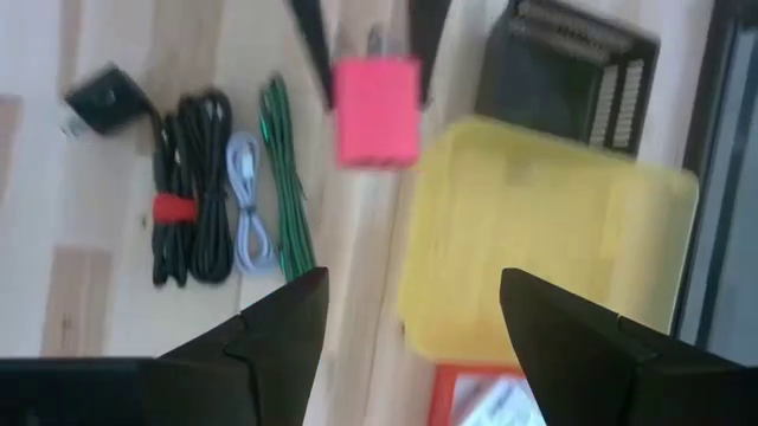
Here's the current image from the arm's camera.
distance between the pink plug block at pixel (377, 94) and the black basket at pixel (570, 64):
31.5 cm.
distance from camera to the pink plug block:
14.9 cm.
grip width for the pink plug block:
3.2 cm.
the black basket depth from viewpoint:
37.8 cm.
